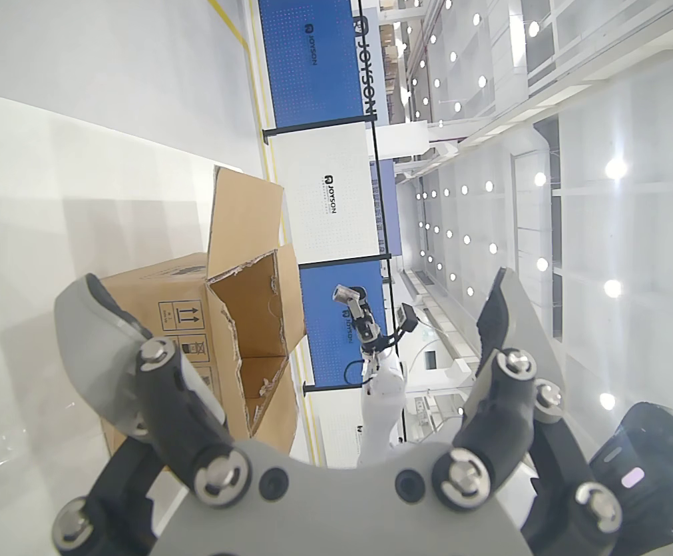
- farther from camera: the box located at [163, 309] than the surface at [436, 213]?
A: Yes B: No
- B: No
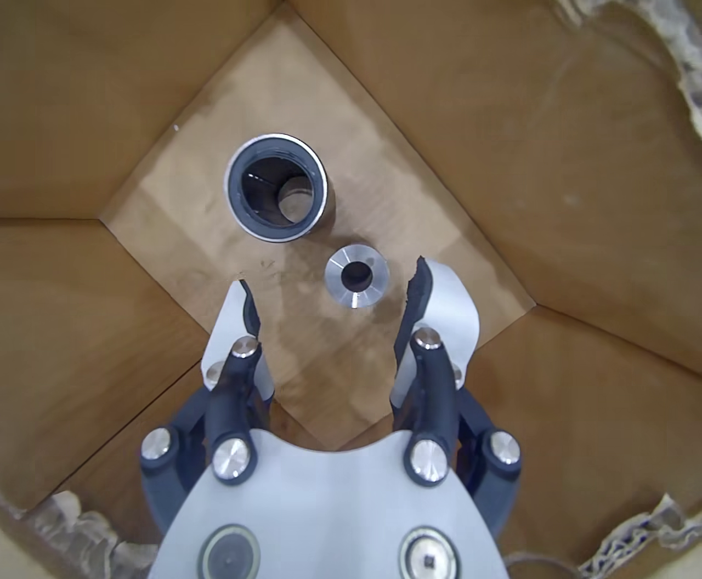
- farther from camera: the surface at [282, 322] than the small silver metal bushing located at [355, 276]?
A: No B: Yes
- B: Yes
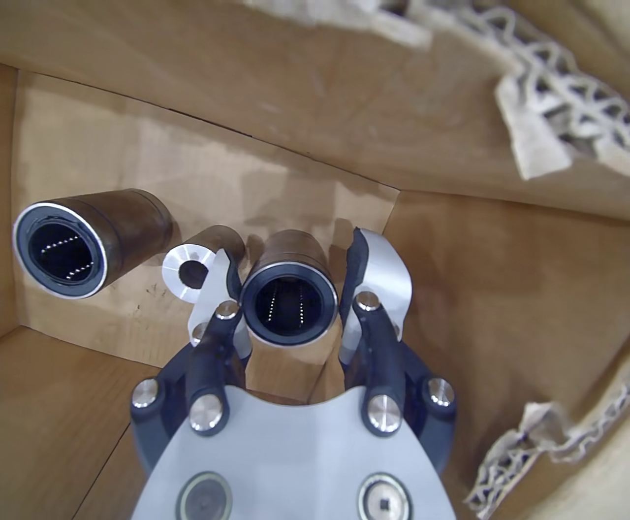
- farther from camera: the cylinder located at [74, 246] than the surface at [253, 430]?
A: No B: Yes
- B: Yes
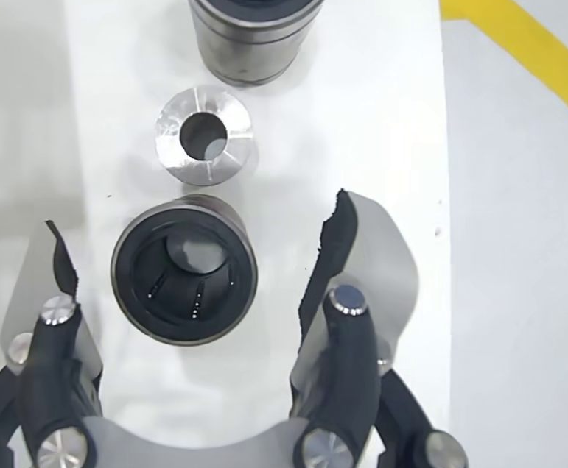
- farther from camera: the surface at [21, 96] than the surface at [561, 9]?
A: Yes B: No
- B: No
